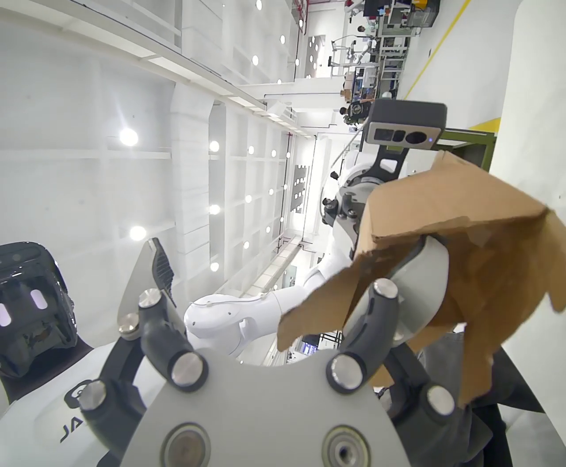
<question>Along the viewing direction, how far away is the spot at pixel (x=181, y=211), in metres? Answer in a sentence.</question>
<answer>The camera sees the spot at pixel (x=181, y=211) at a depth of 4.2m.</answer>
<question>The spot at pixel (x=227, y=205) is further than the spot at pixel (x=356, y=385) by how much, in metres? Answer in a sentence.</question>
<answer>The additional distance from the camera to the spot at pixel (x=227, y=205), beyond the spot at pixel (x=356, y=385), is 5.0m.</answer>
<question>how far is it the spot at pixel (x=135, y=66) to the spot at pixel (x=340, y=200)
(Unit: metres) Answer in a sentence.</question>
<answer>The segment joining the spot at pixel (x=135, y=66) and the spot at pixel (x=340, y=200) has a length of 4.6m.</answer>
